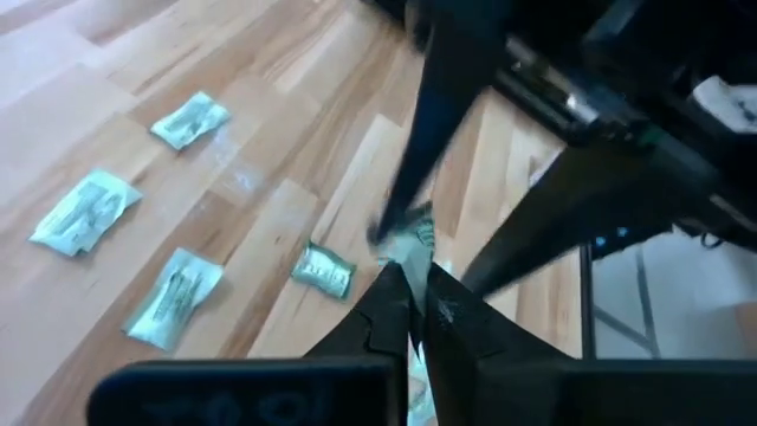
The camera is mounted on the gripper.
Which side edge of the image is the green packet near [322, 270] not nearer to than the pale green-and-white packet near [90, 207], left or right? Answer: left
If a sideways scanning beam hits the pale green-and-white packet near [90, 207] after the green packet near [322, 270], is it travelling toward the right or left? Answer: left
